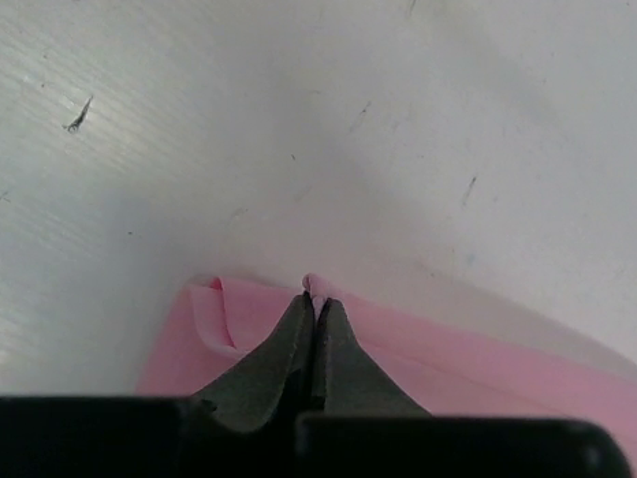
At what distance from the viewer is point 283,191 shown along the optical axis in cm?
21.5

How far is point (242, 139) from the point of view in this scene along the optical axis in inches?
8.14

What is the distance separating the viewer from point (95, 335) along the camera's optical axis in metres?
0.193

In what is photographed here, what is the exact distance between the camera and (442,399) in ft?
0.828

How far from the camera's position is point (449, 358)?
9.92 inches

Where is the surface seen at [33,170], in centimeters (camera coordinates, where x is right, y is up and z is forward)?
(-9.5, 2.3, 18.1)

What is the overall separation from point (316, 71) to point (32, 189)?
11.2cm

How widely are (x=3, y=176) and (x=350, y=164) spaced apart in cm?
12.6

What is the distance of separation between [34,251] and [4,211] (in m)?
0.016

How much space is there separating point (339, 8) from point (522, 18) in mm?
97

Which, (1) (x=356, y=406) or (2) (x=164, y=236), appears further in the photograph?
(2) (x=164, y=236)

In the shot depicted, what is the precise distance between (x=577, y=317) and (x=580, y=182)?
0.073 m

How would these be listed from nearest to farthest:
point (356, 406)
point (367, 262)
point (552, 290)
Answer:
point (356, 406)
point (367, 262)
point (552, 290)

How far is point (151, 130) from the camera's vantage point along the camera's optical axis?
0.194 m

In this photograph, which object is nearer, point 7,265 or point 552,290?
point 7,265

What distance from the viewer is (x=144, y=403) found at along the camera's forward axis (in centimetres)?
3.5

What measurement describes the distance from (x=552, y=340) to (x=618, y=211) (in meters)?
0.082

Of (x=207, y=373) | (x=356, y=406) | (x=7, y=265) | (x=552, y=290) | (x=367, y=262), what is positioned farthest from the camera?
(x=552, y=290)

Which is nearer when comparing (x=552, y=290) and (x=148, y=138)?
(x=148, y=138)

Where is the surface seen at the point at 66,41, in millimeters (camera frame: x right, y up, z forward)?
(-84, 66, 182)

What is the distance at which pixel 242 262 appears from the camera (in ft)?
0.691

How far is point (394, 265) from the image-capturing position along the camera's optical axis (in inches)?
9.31

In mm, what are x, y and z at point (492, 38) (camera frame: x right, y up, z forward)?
(82, 94, 247)
